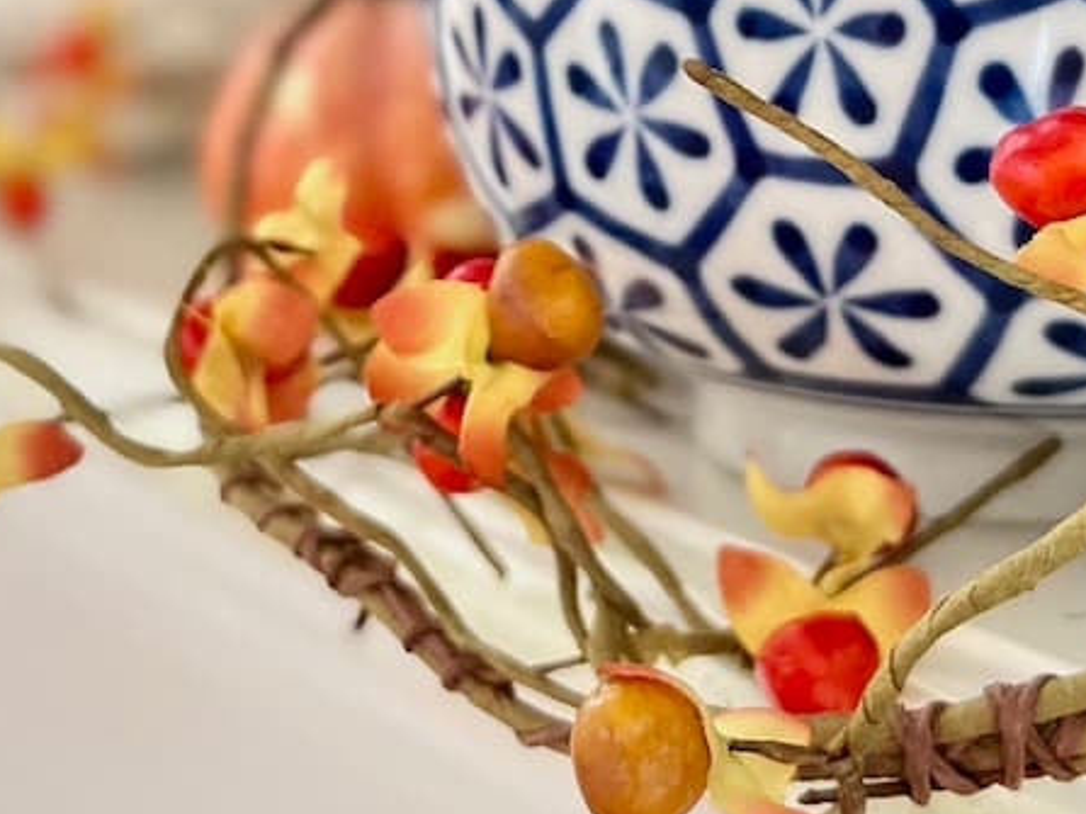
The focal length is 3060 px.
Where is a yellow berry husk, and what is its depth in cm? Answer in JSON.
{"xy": [640, 756], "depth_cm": 34.1}
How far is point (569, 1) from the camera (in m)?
0.413
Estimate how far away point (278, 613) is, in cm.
47.6
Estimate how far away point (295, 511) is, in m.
0.394
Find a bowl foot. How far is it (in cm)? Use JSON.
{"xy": [941, 448], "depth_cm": 42.9}
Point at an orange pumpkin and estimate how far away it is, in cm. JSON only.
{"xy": [351, 127], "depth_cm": 56.7}
